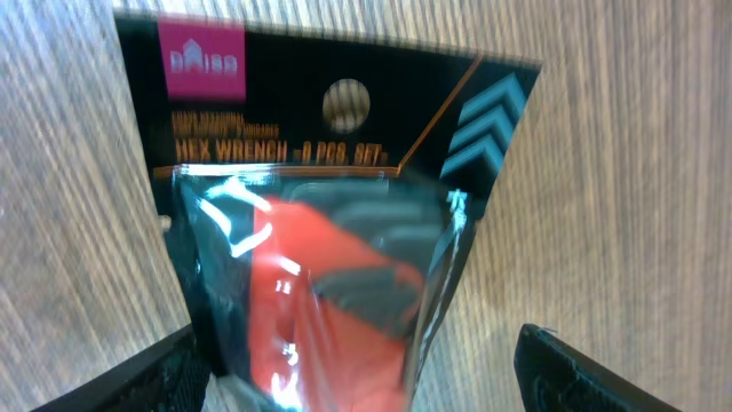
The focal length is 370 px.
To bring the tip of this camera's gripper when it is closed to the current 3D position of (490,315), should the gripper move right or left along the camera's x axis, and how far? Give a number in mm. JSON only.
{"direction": "right", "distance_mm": 37}

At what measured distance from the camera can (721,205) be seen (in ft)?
0.36

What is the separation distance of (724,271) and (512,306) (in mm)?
71

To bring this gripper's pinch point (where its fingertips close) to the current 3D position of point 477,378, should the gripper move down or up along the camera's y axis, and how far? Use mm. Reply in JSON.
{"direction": "down", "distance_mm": 18}

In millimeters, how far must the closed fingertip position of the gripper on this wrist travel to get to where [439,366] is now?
30

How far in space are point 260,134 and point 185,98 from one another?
16 millimetres

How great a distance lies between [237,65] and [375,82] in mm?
29

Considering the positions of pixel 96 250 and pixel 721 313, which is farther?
pixel 721 313

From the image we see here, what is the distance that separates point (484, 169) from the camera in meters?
0.09

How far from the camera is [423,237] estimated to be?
8.3 cm

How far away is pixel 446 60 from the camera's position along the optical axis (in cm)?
8.6

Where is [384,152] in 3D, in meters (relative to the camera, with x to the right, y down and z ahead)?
(0.005, -0.012, 0.084)

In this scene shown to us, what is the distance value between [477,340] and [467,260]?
0.03 metres

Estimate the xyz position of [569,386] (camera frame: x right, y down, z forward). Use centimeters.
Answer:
(4.0, 3.5, 7.1)

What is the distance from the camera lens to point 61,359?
92 mm

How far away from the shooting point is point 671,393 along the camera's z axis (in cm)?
12.5

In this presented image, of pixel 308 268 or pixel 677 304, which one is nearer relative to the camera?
pixel 308 268

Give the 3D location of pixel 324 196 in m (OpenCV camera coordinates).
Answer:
(-0.008, -0.002, 0.078)

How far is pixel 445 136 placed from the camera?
86 mm

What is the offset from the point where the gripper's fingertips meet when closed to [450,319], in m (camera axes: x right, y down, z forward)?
(0.025, -0.002, 0.010)

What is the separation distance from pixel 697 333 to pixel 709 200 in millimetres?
46

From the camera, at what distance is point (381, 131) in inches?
3.29

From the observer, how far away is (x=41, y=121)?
0.257 feet

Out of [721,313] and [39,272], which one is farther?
[721,313]

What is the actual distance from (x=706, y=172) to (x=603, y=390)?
83 mm
